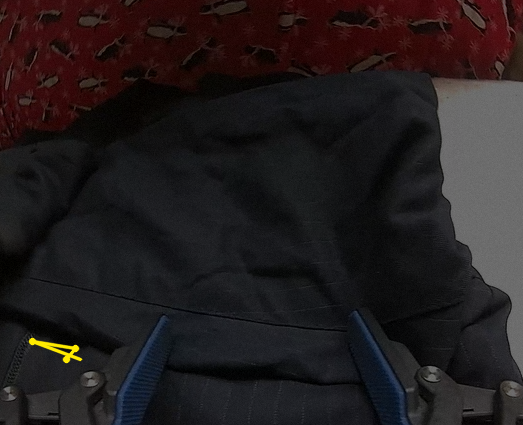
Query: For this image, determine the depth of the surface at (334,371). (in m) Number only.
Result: 0.100
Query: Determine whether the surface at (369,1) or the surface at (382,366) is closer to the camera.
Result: surface at (382,366)
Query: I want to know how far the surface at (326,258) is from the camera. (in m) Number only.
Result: 0.131
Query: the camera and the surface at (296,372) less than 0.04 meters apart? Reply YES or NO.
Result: NO
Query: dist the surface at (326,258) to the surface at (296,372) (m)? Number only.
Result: 0.051
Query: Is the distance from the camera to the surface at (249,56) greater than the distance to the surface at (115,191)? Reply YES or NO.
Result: YES
